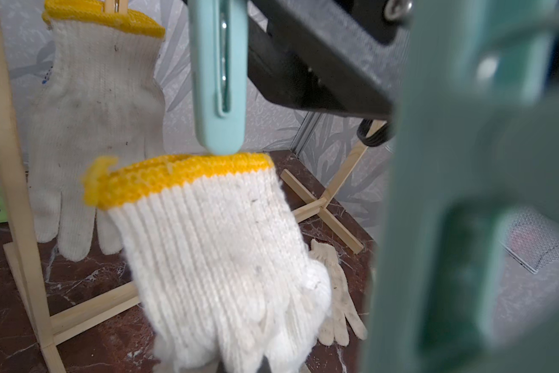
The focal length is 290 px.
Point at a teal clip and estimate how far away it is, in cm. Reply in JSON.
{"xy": [219, 65], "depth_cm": 7.6}
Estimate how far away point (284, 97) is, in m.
0.121
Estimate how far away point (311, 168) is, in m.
0.958
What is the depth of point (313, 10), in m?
0.068
